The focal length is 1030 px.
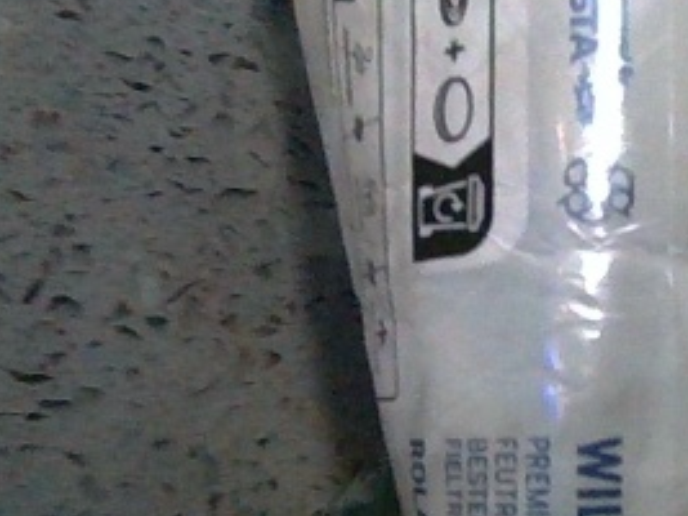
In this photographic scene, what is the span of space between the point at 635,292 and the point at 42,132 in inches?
2.53

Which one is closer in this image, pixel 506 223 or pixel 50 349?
pixel 506 223

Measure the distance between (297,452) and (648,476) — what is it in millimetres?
55

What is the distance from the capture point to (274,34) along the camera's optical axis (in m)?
0.125

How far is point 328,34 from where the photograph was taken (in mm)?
85

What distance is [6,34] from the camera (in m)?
0.107

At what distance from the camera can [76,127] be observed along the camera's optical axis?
11.1 centimetres

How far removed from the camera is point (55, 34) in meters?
0.110

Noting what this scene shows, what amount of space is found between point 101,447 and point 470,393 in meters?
0.048

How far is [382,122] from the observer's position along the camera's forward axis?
0.081m

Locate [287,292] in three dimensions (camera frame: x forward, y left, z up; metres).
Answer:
(0.123, 0.006, -0.004)

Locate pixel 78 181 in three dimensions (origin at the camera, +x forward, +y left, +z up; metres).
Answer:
(0.110, 0.027, 0.008)

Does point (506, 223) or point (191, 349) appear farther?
point (191, 349)

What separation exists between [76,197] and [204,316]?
1.9 centimetres

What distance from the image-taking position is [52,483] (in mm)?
106

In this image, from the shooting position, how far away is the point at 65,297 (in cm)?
10.9

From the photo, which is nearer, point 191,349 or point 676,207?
point 676,207

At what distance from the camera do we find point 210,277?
11.8 centimetres

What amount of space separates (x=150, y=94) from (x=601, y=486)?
67mm

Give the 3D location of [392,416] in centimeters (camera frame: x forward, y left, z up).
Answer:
(8.3, -0.4, -1.3)
